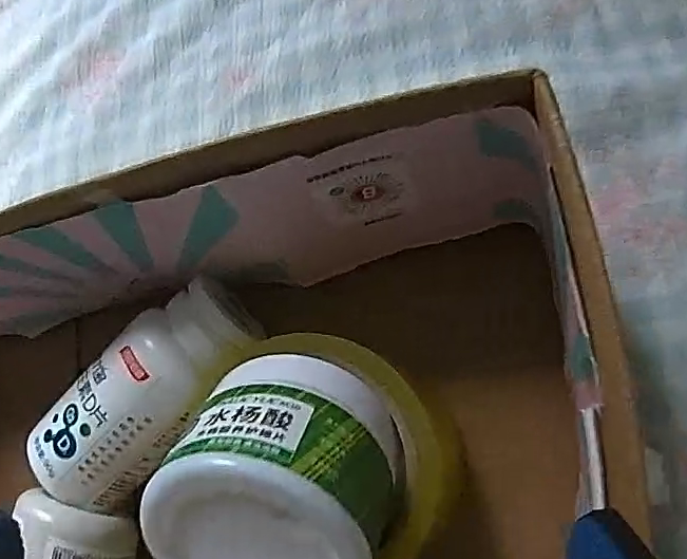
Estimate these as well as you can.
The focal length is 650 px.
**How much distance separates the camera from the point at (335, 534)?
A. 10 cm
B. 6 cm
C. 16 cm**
C.

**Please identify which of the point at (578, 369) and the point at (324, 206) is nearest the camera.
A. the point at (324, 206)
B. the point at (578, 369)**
B.

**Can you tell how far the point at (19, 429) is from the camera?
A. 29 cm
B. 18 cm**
A.

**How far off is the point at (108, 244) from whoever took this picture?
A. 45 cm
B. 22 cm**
B.

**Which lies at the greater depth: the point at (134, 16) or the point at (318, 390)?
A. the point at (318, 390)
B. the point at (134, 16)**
B.

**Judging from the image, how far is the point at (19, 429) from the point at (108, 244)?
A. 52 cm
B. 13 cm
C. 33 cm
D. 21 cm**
B.

